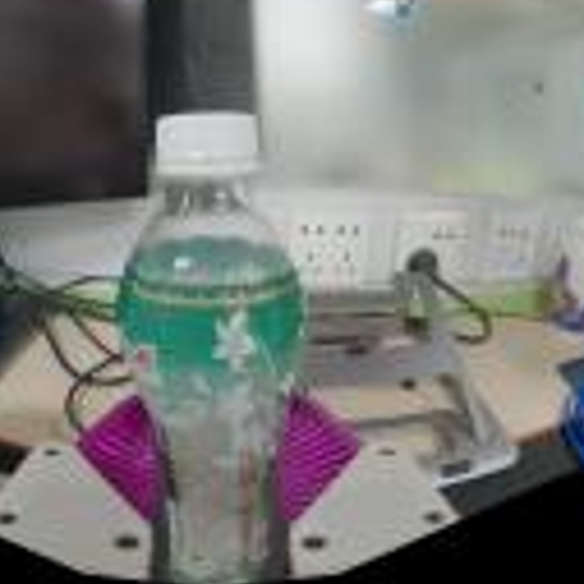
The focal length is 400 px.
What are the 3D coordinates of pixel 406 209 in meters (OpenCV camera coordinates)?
(0.125, -0.083, 0.411)

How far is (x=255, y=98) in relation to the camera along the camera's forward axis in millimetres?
381

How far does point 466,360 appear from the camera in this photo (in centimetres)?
38.7

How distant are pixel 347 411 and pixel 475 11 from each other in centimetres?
44.6

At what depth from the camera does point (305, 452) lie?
0.362 ft

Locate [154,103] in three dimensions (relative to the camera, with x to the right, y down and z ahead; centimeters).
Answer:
(-14.2, -19.9, 37.4)

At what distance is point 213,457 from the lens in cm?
11.1

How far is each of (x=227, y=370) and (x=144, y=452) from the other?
0.036 m

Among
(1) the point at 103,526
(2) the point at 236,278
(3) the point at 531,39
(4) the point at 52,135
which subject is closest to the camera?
(1) the point at 103,526

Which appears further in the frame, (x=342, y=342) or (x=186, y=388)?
(x=342, y=342)

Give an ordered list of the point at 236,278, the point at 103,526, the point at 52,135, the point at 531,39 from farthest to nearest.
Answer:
the point at 531,39
the point at 52,135
the point at 236,278
the point at 103,526

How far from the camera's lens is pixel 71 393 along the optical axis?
0.290 metres

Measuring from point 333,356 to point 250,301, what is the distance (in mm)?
233

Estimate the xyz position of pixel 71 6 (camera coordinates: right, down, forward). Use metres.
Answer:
(-0.180, -0.240, 0.239)

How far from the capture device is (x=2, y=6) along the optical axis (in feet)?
0.690

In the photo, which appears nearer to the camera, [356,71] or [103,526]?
[103,526]

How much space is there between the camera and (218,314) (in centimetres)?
9.2

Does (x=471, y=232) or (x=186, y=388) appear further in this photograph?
(x=471, y=232)

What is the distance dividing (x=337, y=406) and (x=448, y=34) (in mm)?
400

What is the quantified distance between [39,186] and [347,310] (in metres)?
0.313

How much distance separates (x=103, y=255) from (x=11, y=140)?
0.567 ft

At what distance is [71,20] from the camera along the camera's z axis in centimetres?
24.5

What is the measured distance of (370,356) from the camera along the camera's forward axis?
316mm
